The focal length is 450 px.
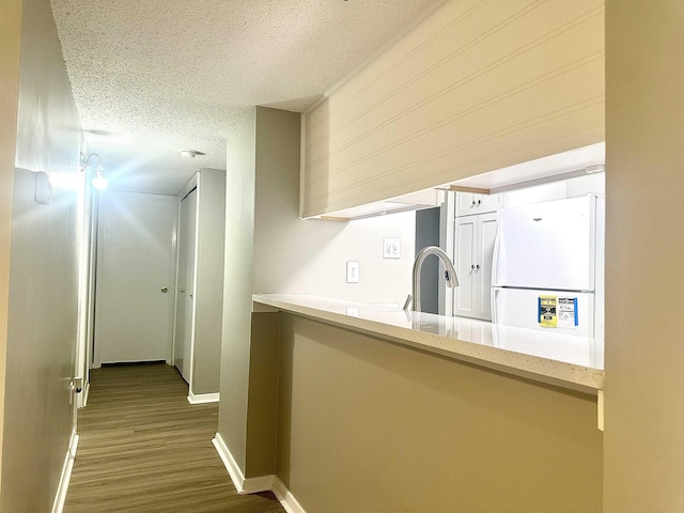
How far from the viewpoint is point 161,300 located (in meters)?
5.89

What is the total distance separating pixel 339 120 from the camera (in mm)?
2266

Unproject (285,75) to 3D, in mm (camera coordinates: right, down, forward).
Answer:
(-268, -866, 2170)

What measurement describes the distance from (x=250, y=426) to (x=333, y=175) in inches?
59.1

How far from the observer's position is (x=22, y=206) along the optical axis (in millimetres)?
1299

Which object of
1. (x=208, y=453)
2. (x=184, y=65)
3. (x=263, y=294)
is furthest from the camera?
(x=208, y=453)

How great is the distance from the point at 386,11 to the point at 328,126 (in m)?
0.85

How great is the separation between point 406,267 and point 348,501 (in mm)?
1520

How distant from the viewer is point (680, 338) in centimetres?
60

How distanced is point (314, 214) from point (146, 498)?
1829 millimetres

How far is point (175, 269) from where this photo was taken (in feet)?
19.2

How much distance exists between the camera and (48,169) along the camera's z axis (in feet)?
5.52

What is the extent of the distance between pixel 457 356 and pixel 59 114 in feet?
6.26

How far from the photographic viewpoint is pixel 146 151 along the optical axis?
12.1ft

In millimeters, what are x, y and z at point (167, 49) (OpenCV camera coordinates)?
(-748, -885, 1941)

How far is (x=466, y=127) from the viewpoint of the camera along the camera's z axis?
1373mm

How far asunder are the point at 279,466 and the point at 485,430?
5.85ft

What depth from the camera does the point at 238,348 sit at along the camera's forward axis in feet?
9.26

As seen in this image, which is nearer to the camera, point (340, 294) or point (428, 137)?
point (428, 137)

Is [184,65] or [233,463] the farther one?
[233,463]

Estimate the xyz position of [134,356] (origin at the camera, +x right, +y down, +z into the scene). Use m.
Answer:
(-2.63, 1.27, 5.75)

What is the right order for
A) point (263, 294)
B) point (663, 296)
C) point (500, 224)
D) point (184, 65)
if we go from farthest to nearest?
point (500, 224)
point (263, 294)
point (184, 65)
point (663, 296)

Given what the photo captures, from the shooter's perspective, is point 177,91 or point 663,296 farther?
point 177,91
